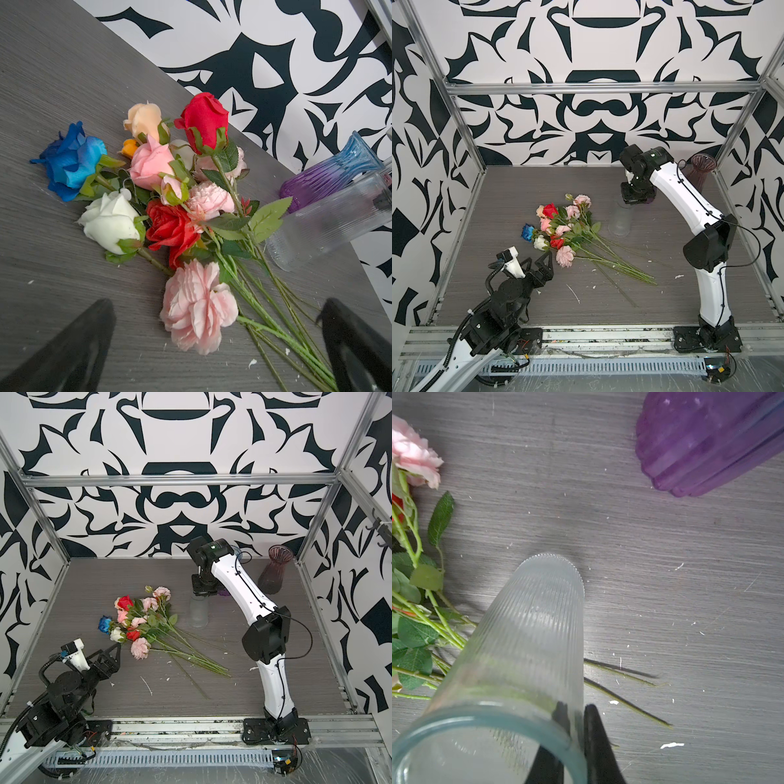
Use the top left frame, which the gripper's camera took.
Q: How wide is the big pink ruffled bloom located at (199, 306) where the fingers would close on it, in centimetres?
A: 7.0cm
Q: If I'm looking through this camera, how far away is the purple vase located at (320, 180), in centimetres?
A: 53.2cm
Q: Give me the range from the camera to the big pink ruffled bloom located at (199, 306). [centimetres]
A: 20.1cm
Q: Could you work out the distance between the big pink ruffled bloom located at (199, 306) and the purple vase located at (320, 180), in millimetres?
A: 443mm
